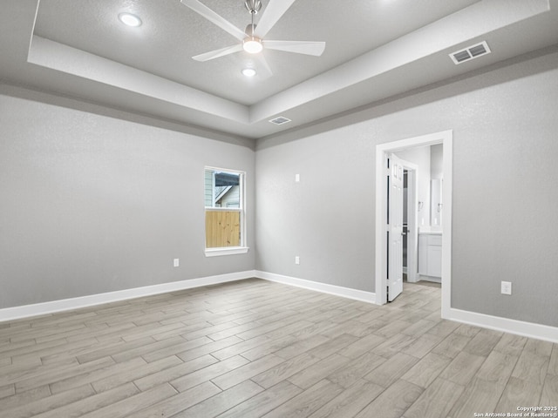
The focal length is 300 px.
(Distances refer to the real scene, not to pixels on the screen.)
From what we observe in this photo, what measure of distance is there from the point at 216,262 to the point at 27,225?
2668 mm

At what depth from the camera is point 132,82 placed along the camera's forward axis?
368cm

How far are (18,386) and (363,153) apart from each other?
4177 mm

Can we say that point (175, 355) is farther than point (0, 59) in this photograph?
No

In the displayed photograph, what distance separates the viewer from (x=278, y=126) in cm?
510

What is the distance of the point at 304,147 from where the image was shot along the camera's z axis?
16.4 feet

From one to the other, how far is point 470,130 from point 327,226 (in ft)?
7.34

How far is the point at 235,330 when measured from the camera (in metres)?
3.04

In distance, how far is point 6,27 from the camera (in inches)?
98.1

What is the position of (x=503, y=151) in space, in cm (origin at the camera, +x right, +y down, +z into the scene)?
(227, -58, 302)

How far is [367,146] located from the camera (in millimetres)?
4156

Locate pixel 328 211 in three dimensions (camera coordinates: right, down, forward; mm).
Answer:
(765, 34, 4629)

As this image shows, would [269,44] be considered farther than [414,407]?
Yes

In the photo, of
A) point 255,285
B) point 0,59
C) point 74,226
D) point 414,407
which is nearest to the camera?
point 414,407

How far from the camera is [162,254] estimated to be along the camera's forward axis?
461 centimetres

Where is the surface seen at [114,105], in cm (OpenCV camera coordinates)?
(-229, -144, 415)

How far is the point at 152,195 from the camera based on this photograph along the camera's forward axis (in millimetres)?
4520

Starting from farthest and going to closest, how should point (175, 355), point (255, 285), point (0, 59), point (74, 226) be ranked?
point (255, 285), point (74, 226), point (0, 59), point (175, 355)

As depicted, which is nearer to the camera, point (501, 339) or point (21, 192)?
point (501, 339)

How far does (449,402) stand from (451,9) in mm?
3116

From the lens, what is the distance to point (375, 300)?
13.1 ft

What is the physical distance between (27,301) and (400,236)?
195 inches

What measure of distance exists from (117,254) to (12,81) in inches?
93.2
